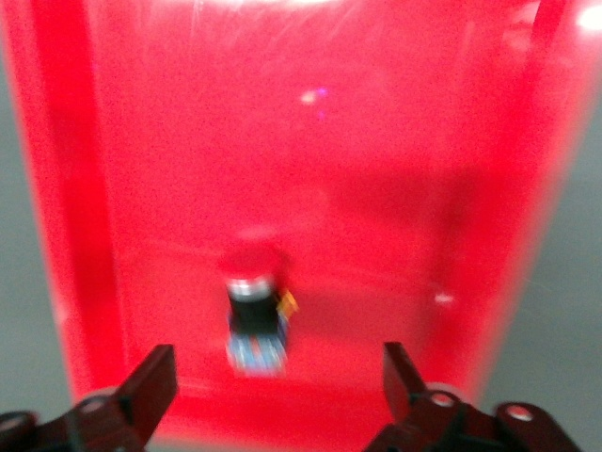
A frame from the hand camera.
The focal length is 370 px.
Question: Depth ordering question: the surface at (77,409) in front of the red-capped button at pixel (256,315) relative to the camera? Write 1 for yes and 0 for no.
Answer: 1

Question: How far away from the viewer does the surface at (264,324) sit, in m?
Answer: 0.22 m

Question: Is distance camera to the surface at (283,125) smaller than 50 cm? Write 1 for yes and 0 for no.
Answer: 1

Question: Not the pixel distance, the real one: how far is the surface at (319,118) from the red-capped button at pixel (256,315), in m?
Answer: 0.12 m

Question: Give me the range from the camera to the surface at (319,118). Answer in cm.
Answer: 19 cm

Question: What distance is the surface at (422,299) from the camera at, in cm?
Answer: 23 cm

